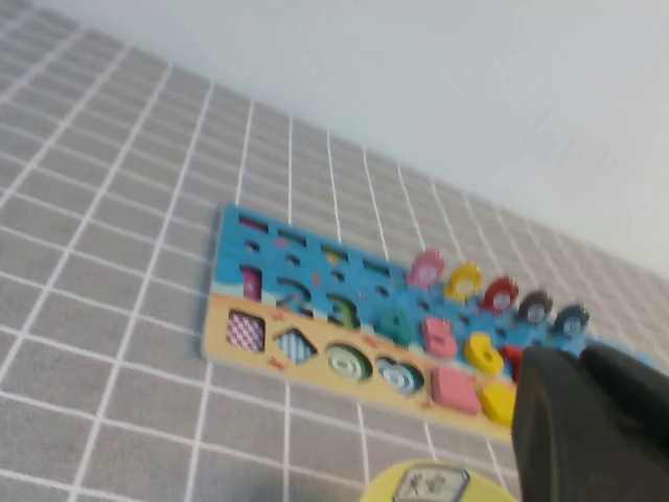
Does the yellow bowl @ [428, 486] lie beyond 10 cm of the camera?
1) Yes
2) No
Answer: 1)
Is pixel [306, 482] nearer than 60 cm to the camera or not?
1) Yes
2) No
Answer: 1)
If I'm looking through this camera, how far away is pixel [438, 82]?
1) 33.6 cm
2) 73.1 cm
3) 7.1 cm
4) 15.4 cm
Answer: 2)
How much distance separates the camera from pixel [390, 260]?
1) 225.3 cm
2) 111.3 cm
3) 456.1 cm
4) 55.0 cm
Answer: 4)
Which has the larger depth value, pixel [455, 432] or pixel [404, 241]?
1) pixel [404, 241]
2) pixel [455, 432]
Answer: 1)
